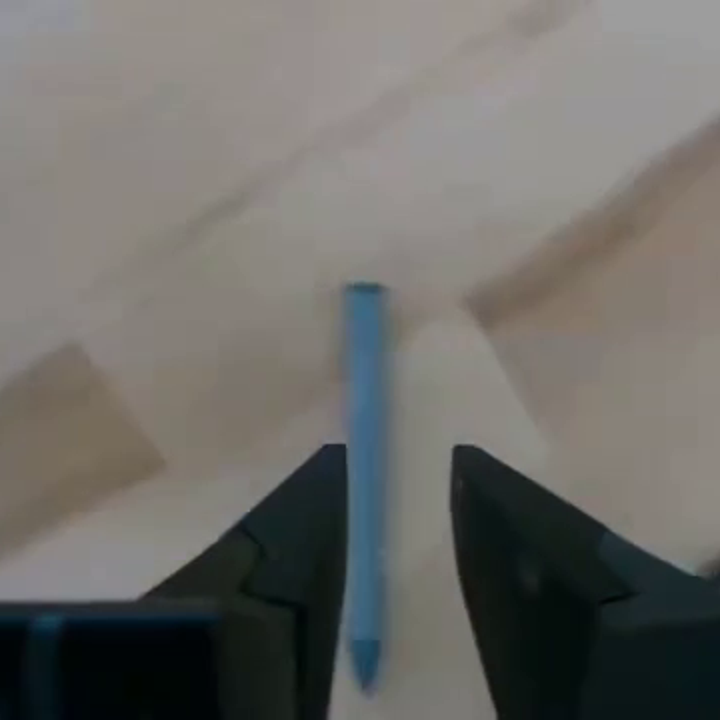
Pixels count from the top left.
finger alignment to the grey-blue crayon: left by 7 mm; up by 23 mm
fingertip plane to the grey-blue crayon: 37 mm
